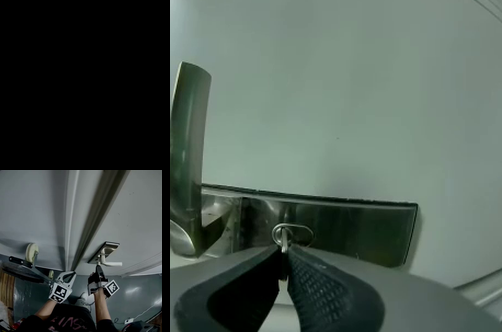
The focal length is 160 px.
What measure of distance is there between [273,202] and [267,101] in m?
0.094

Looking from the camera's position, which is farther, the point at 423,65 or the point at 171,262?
the point at 423,65

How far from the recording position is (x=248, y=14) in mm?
134

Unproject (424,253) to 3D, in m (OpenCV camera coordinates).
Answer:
(0.111, 0.102, 0.186)

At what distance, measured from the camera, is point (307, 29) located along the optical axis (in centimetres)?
15.1

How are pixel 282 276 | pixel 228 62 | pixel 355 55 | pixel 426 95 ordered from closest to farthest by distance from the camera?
pixel 282 276
pixel 228 62
pixel 355 55
pixel 426 95

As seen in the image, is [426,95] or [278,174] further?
[426,95]

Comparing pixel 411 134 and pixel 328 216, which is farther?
pixel 411 134

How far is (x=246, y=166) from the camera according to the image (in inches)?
5.31

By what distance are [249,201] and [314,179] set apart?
2.45 inches

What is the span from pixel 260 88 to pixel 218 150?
0.073 metres

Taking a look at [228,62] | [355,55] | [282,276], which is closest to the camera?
[282,276]

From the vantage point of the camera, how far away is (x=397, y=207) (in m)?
0.167

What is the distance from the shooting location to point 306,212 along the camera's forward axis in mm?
141

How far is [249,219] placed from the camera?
128 mm

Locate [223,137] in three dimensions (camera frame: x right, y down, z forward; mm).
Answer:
(-103, -27, 129)

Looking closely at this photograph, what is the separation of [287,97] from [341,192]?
103mm

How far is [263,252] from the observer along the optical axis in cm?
9.0

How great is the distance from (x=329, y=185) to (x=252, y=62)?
0.145 metres

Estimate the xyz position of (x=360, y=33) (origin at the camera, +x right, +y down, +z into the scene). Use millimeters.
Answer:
(36, -151, 168)

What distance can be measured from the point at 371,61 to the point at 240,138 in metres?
0.159

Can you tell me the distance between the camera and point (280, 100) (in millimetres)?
143

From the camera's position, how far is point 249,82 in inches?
5.32
